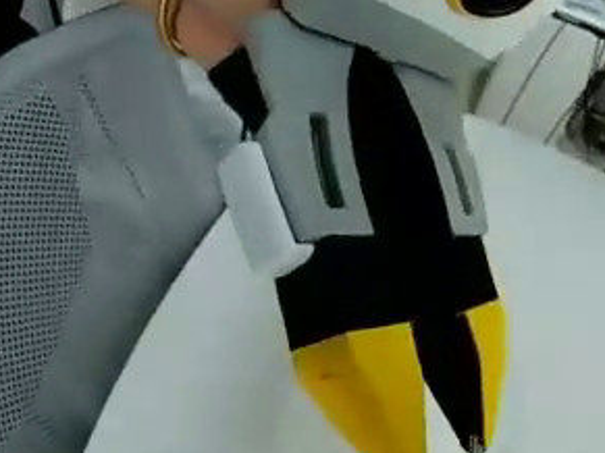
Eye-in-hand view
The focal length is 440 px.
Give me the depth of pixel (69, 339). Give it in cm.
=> 25.3 centimeters
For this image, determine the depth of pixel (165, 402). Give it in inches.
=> 8.6 inches
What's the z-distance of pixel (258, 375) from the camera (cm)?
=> 23.4 centimeters
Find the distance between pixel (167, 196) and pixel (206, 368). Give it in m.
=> 0.125 meters
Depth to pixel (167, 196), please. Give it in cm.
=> 30.1 centimeters
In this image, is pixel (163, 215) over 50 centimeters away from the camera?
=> no
